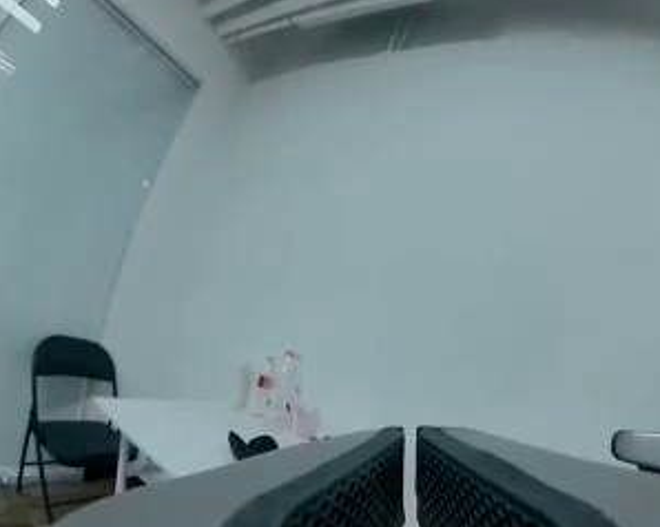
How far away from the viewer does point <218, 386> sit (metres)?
1.52 m, roughly.
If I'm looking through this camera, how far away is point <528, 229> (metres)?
Point <528, 229> sits about 1.02 m away.
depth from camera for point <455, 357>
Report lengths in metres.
I'd estimate 1.03 m.
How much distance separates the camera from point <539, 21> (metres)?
1.27 m or so.
